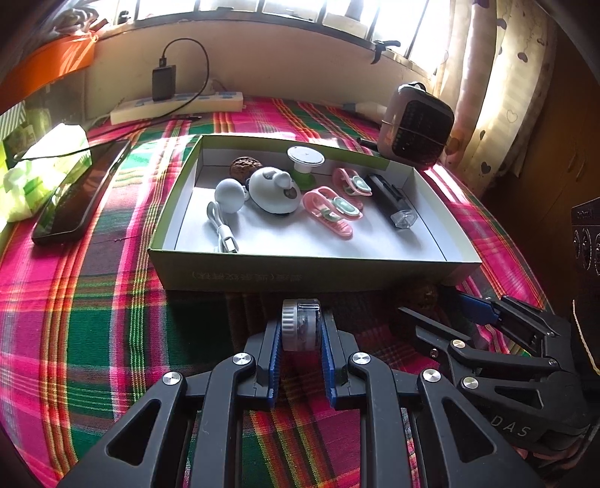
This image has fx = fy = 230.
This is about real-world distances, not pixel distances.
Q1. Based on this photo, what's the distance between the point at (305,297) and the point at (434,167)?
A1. About 17.2 in apart.

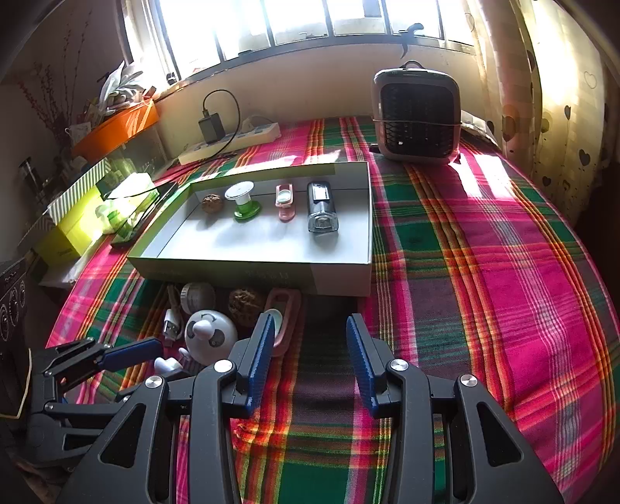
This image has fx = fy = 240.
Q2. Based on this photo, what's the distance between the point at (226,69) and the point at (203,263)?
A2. About 22.2 in apart.

